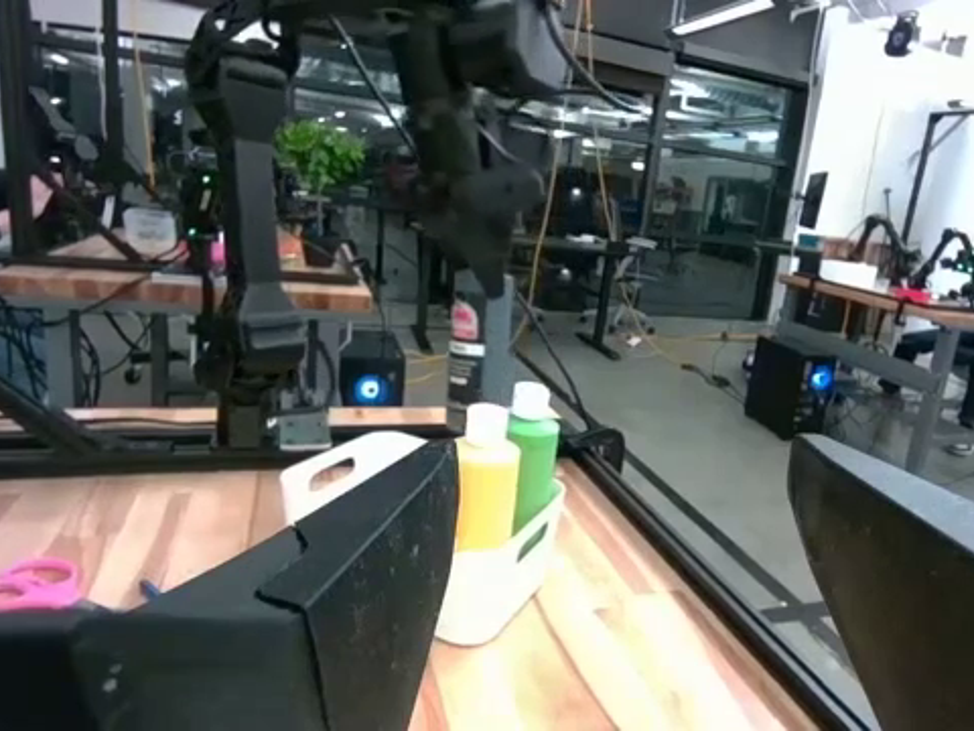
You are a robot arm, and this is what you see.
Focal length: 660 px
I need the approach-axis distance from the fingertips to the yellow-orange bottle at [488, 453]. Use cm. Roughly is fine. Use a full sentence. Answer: The approach-axis offset between the TCP and the yellow-orange bottle at [488, 453] is 29 cm.
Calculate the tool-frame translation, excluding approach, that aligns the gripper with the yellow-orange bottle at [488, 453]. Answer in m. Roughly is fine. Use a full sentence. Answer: The sideways and vertical offset from the gripper's axis to the yellow-orange bottle at [488, 453] is 0.07 m to the left and 0.15 m down.
